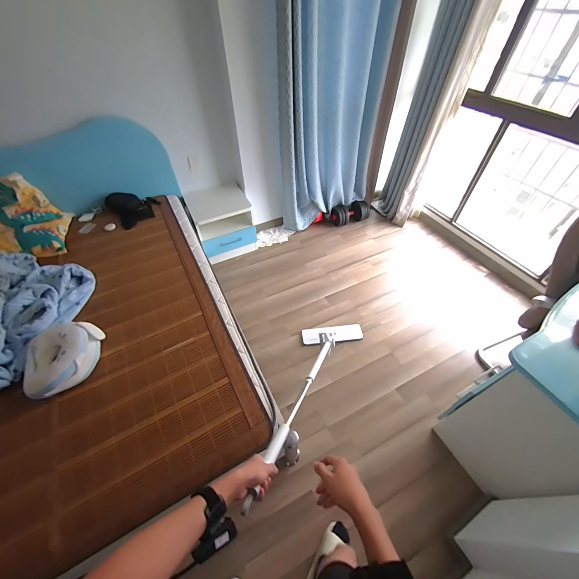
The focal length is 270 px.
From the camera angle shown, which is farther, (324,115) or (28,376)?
(324,115)

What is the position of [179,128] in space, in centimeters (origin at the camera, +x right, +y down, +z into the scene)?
(-76.1, -110.8, 182.6)

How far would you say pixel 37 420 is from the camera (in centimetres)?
96.8

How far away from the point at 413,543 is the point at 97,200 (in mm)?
2650

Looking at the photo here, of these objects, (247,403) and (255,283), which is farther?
(255,283)

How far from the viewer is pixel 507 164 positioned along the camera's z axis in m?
2.03

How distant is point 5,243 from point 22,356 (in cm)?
89.4

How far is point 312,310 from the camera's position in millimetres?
1894

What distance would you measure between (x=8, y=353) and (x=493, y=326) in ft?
8.84

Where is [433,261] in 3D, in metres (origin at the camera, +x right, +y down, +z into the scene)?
(1.227, -0.238, 2.260)

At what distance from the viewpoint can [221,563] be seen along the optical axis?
1.09 metres

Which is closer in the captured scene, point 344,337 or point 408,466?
point 408,466

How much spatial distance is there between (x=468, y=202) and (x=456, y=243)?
35.2cm

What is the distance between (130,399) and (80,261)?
0.98 metres

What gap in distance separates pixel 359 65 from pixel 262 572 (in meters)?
2.73

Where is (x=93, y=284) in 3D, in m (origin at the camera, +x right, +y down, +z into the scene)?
(-1.000, -0.026, 1.353)

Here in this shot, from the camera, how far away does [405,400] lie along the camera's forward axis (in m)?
1.48

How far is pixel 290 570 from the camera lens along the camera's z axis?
3.451 ft

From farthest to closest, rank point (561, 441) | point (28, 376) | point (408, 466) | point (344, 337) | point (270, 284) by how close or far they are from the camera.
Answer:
point (270, 284) > point (344, 337) > point (408, 466) > point (28, 376) > point (561, 441)

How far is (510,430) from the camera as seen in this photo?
1077 millimetres

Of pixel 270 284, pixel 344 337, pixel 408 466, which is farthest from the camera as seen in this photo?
pixel 270 284

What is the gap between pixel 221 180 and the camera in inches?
81.81

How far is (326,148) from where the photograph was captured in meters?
2.02
